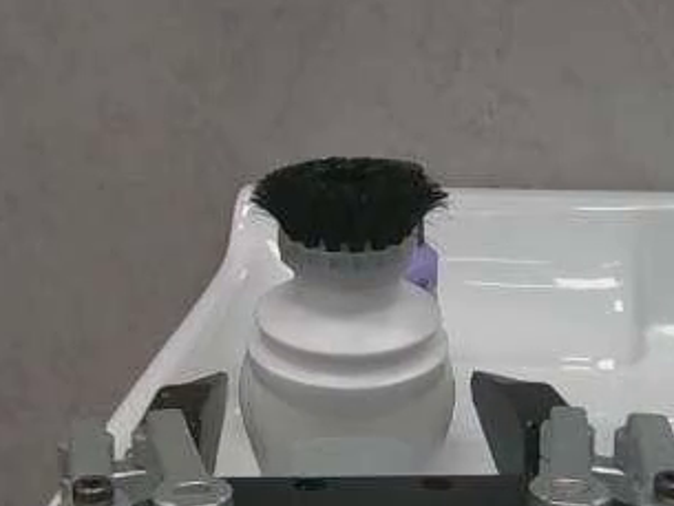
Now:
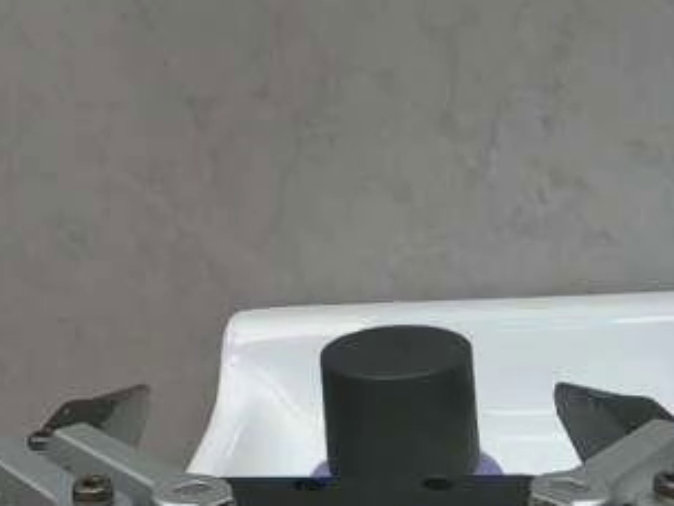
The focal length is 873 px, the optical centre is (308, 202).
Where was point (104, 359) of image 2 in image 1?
[135, 219]
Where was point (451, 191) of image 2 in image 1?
[421, 101]
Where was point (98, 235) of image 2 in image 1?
[138, 118]
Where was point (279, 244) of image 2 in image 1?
[283, 134]
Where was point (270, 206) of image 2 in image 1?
[278, 103]
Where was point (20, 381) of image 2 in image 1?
[64, 233]
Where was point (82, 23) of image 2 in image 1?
out of view
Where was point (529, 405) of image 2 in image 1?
[466, 265]
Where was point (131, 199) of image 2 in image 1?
[167, 91]
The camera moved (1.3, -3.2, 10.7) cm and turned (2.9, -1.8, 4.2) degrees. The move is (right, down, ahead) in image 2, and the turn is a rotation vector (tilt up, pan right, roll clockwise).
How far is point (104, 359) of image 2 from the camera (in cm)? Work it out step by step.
Match in image 1: (135, 219)
Lens distortion: small
With the camera's turn undone = (135, 219) rotated by (-2.9, 1.8, -4.2) degrees = (166, 275)
Shift in y = 275 − 359 = -84 px
Pixels from centre = 275 − 202 = 73 px
Depth = (focal length × move down − pixels from centre × move ahead) / shift = (873 × (-3.2) − 73 × 10.7) / (-84) = (-2793.6 − 781.1) / (-84) = -3574.7 / (-84) = 42.6 cm
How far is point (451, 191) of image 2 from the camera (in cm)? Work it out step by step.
Match in image 1: (421, 101)
Lens distortion: small
With the camera's turn undone = (421, 101) rotated by (-2.9, 1.8, -4.2) degrees = (442, 136)
Shift in y = 136 − 191 = -55 px
Pixels from centre = 136 − 202 = -66 px
Depth = (focal length × move down − pixels from centre × move ahead) / shift = (873 × (-3.2) − (-66) × 10.7) / (-55) = (-2793.6 − (-706.2)) / (-55) = -2087.4 / (-55) = 38.0 cm
